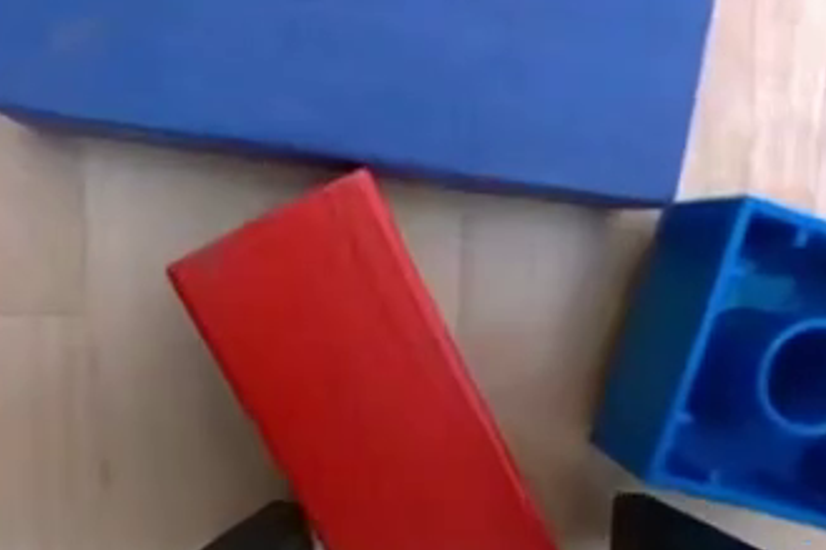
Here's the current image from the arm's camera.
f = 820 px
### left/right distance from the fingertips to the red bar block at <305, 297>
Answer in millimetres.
Left 16 millimetres.

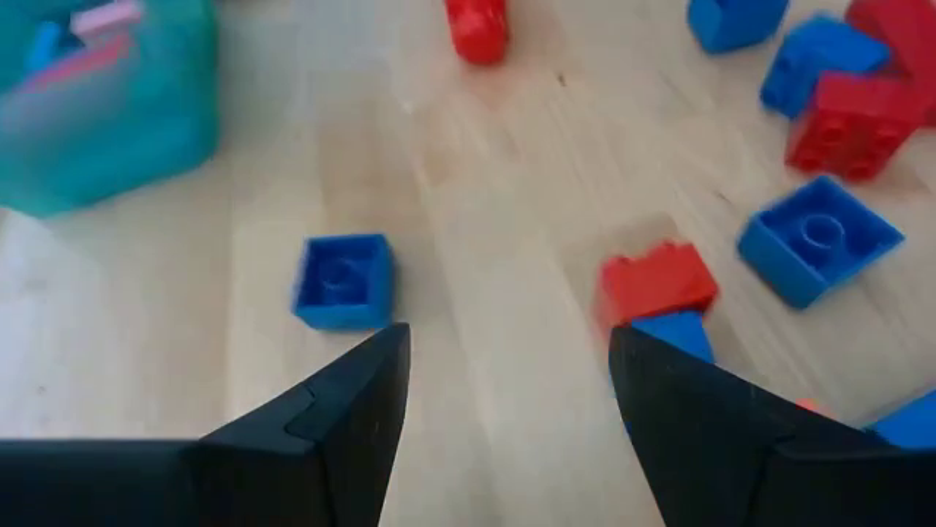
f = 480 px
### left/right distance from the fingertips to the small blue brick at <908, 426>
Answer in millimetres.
Right 101 millimetres.

